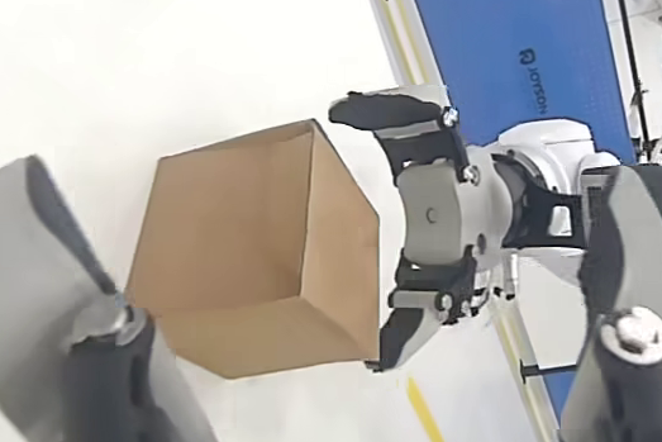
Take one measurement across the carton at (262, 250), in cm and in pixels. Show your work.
Actual size: about 11.1 cm
Opposite edges: (132, 267), (379, 236)
Size in the image = sqrt((379 - 132)^2 + (267 - 236)^2) = 249 px
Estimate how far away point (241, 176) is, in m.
0.261
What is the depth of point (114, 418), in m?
0.070
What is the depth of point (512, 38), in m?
3.137
